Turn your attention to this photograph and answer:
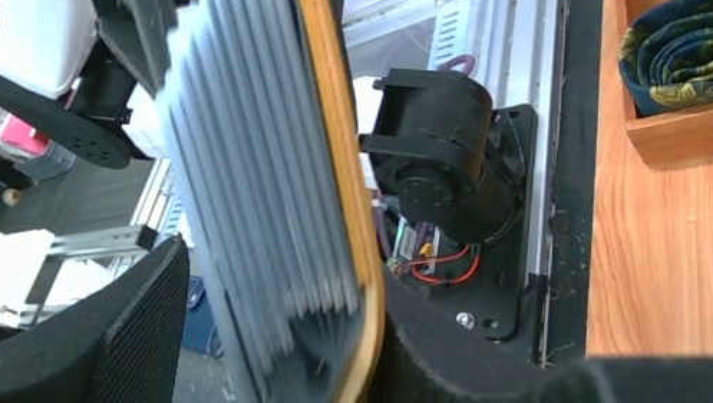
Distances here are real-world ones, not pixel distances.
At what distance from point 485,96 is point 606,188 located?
11.9 cm

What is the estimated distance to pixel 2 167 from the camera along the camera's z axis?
11.945 feet

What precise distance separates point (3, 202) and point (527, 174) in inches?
159.22

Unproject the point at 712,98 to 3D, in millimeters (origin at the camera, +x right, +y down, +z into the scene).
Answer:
(208, -62, 383)

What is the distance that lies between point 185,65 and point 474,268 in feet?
1.353

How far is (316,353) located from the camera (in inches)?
3.87

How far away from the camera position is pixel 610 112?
48.6cm

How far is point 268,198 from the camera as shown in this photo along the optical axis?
0.091 m

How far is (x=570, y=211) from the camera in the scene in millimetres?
482

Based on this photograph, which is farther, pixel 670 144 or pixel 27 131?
pixel 27 131

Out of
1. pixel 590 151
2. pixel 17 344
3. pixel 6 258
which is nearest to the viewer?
pixel 17 344

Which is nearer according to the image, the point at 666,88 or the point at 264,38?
the point at 264,38

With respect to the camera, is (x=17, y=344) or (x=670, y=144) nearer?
(x=17, y=344)

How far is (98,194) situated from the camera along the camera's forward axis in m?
2.901

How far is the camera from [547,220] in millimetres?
484

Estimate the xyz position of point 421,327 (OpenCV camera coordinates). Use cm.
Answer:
(0.9, 1.8, 9.2)

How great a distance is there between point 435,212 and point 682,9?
0.693 feet

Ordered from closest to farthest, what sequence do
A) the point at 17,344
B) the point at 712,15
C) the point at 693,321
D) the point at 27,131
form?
the point at 17,344
the point at 693,321
the point at 712,15
the point at 27,131

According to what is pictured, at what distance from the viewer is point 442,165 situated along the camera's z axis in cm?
38.7

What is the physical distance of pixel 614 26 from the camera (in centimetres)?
51.7

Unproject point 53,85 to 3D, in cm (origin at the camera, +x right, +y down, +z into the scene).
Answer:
(-21.1, -8.1, 40.5)

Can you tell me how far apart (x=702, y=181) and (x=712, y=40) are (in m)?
0.091
